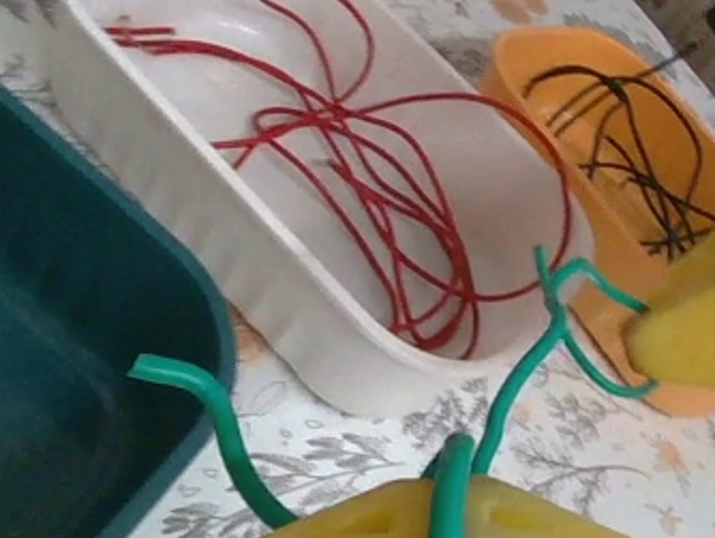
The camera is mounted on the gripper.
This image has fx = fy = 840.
1. Is it the white tray at (292, 324) or the orange tray at (551, 54) that's closer to the camera? Use a full sentence.
From the camera's viewpoint, the closer of the white tray at (292, 324) and the orange tray at (551, 54) is the white tray.
2. So how far away from us is the spot at (467, 504) in this picture? Use a full sentence.
From the lens, the spot at (467, 504) is about 8.4 centimeters away.
3. How far away from the viewer does the spot at (268, 125) sit? Use a full sentence.
The range from the camera to the spot at (268, 125) is 41.7 centimeters.
4. Estimate the distance from the camera to the teal tray at (54, 324). Use a full sentence.
The camera sees the teal tray at (54, 324) at a depth of 29.8 centimeters.
5. Work out how far the spot at (266, 371) is from the camera's viewpoint. Use a full sentence.
The distance from the camera to the spot at (266, 371) is 33.7 centimeters.
6. How far is the spot at (5, 174) from where the picture was taken? Use a full sentence.
Seen from the camera, the spot at (5, 174) lies at a depth of 28.0 centimeters.
7. Looking at this photo, what's the depth of the spot at (88, 84)? Use a full sentence.
Along the camera's viewing axis, the spot at (88, 84) is 32.7 centimeters out.
8. Tell me which of the spot at (668, 155) and the spot at (521, 423) is more distant from the lens. Use a full sentence.
Between the spot at (668, 155) and the spot at (521, 423), the greater distance from the camera belongs to the spot at (668, 155).
